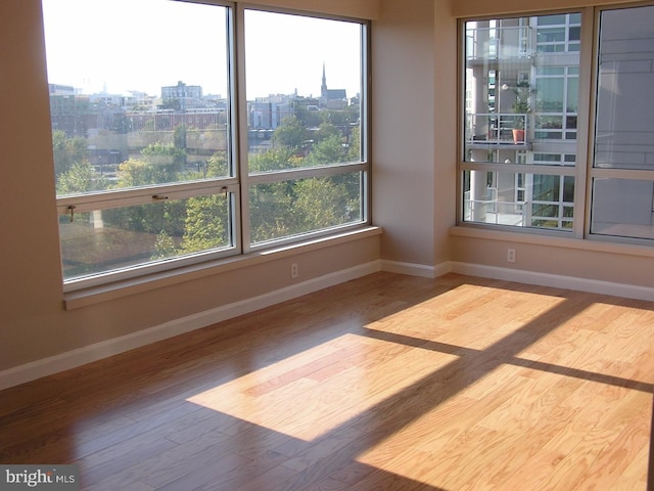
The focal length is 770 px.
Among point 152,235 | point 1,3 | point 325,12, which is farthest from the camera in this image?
point 325,12

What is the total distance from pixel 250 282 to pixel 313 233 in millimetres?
829

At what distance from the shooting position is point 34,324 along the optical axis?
396cm

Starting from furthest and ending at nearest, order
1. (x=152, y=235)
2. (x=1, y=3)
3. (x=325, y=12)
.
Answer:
(x=325, y=12) → (x=152, y=235) → (x=1, y=3)

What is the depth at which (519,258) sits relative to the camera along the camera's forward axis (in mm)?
5945

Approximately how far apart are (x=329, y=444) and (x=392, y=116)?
344cm

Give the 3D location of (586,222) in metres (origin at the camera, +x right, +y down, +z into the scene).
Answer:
(1.91, -0.17, 5.68)

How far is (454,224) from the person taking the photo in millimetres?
6301

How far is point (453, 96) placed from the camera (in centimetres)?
607

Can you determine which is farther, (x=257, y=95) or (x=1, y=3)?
(x=257, y=95)

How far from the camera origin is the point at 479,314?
200 inches

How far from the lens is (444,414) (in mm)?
3520

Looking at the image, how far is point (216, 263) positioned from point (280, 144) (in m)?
1.05

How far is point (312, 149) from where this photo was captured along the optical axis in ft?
18.9

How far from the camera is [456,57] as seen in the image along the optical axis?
605cm

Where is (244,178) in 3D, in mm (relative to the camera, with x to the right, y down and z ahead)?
(-546, -444, 5117)

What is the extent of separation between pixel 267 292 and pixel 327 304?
431 mm

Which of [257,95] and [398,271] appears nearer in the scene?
[257,95]

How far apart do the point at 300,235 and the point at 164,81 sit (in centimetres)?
164

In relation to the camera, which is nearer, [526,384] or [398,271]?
[526,384]

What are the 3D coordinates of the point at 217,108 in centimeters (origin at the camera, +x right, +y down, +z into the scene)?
(-70, -87, 493)

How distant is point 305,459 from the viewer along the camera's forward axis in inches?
122

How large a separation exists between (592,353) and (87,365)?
278 centimetres
